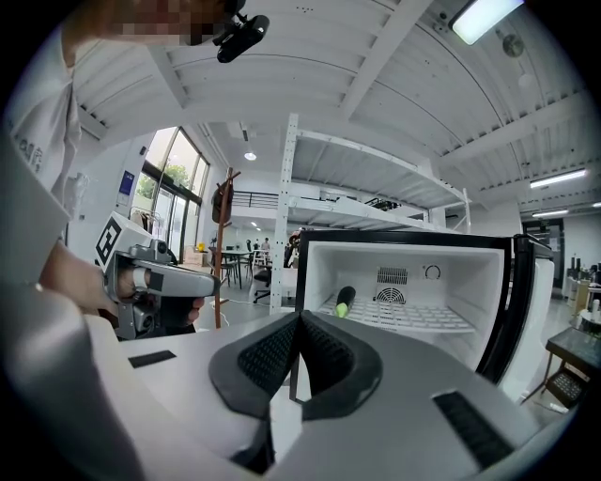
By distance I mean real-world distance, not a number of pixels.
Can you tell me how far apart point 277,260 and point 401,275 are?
0.487m

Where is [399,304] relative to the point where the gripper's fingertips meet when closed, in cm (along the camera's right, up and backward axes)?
(29.1, -13.2, -23.4)

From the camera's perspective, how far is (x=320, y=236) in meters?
0.273

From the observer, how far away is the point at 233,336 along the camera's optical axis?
0.212 ft

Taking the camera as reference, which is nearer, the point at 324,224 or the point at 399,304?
the point at 399,304

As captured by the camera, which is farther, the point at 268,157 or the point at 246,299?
the point at 268,157

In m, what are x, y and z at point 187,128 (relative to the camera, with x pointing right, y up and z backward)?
(-3.634, 3.607, -3.075)

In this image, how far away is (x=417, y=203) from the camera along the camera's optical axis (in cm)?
141.3

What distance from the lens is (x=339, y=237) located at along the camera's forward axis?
10.06 inches

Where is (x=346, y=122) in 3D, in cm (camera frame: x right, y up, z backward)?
(53.5, 137.7, -132.6)

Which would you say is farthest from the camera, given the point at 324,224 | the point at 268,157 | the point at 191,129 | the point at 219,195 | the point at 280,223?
the point at 268,157

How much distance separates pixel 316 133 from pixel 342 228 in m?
0.830

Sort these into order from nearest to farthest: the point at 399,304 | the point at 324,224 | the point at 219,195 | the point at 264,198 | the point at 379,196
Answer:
the point at 399,304, the point at 219,195, the point at 324,224, the point at 379,196, the point at 264,198

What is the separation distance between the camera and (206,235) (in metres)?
5.235

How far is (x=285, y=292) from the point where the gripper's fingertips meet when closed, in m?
0.569

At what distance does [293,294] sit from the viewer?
0.642 m

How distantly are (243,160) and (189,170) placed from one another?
7.454 ft

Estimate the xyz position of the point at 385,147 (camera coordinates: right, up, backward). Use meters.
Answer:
(1.123, 1.247, -1.519)

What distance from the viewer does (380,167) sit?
35.45 inches

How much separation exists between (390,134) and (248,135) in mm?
4305

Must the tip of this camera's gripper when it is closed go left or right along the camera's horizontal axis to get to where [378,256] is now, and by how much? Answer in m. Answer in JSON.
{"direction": "right", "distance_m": 0.242}

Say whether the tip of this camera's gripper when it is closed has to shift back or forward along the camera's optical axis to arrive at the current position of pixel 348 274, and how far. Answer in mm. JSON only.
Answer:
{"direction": "forward", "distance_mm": 328}

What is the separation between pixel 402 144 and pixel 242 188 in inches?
255.95

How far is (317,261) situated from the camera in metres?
0.300

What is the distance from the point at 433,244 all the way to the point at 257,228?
21.975 ft

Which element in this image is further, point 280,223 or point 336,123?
point 336,123

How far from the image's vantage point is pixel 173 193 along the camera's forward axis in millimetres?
3493
